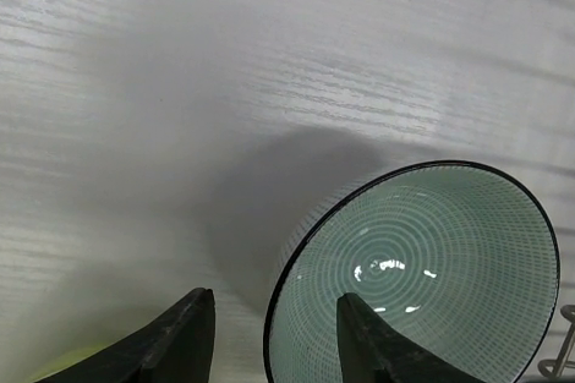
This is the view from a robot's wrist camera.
Question: Please report the distance between the fingertips and the teal bowl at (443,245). [mm]
Answer: 80 millimeters

